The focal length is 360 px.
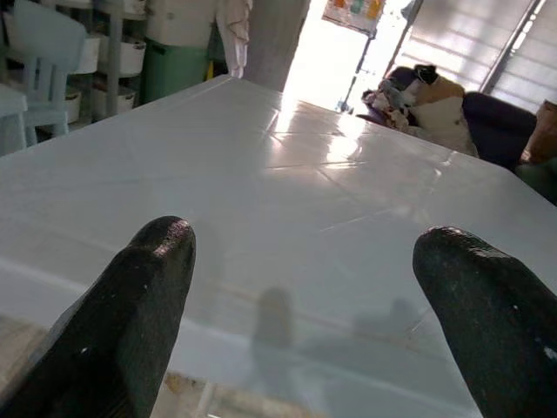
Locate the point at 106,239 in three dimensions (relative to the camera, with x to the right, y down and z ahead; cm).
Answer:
(-11.5, 1.9, 23.1)

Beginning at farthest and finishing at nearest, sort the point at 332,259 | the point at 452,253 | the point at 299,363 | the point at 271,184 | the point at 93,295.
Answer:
the point at 271,184 > the point at 332,259 > the point at 299,363 > the point at 452,253 > the point at 93,295

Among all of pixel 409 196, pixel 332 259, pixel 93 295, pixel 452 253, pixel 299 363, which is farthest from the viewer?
pixel 409 196

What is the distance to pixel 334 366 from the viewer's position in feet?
0.663

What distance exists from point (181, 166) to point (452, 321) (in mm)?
317

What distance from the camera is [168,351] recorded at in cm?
8.1

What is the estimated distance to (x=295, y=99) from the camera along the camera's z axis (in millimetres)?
810

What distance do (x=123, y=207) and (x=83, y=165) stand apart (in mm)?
71

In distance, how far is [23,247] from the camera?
20.4 centimetres

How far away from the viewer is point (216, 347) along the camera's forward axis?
0.662 ft

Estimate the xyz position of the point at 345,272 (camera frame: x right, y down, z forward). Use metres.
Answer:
(0.050, 0.049, 0.282)

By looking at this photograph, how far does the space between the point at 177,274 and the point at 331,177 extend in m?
0.389

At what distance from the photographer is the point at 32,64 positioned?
4.276 feet

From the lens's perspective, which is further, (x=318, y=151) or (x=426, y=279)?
(x=318, y=151)

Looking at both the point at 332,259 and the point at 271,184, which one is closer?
the point at 332,259

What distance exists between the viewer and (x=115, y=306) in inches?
2.48

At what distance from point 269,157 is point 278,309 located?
0.265m

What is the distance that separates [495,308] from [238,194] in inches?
11.34

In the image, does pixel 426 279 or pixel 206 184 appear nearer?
pixel 426 279

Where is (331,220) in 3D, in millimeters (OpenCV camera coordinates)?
(48, 10, 352)

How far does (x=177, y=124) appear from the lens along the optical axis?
46.3cm

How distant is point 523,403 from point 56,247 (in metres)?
0.233

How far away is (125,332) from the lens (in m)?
0.060
